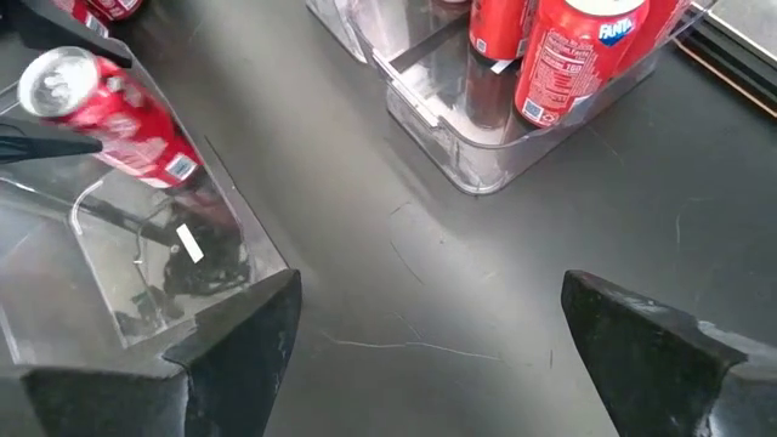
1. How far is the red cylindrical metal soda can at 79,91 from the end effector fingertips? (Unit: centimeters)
28.3 cm
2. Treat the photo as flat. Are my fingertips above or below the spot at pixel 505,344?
above
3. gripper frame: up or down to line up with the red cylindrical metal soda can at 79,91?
up
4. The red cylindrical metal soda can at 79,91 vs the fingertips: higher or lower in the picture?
higher
